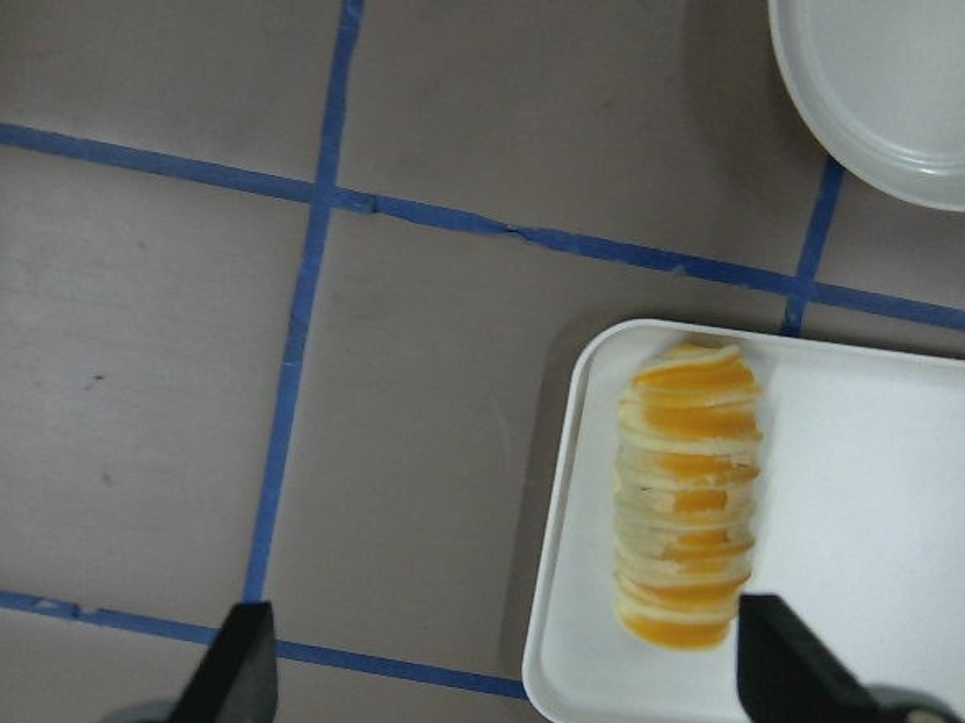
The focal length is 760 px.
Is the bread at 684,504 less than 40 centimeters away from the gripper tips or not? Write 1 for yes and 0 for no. 1
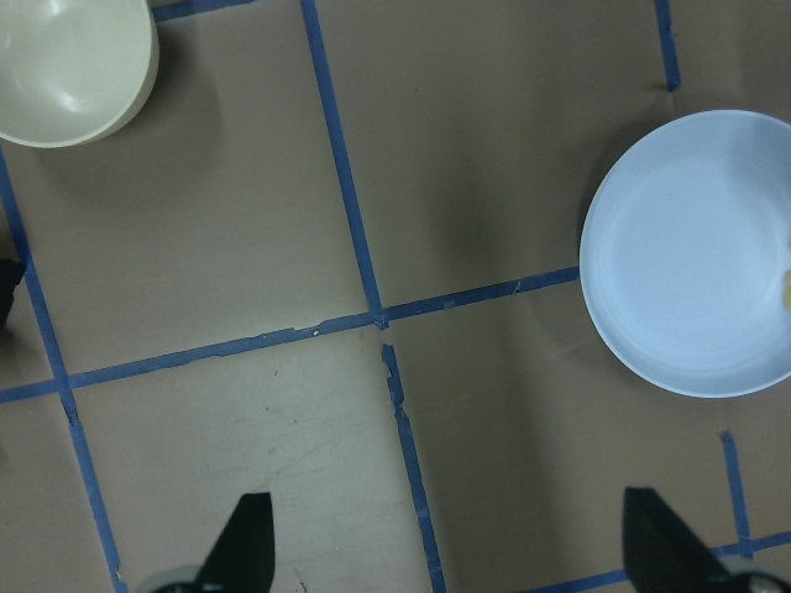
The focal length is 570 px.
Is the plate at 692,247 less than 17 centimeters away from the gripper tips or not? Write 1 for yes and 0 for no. 0
